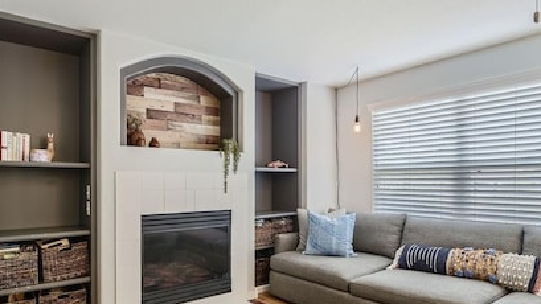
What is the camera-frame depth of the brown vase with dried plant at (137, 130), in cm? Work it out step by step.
Edge pixels: (135, 114), (136, 146)
Real size across the line of sight ~ 29.4 cm
Apparent size = sqrt((136 - 135)**2 + (146 - 114)**2) = 32 px
Focal length ~ 360 px
Depth = focal length * real size / apparent size = 360 * 29.4 / 32 = 330.8 cm
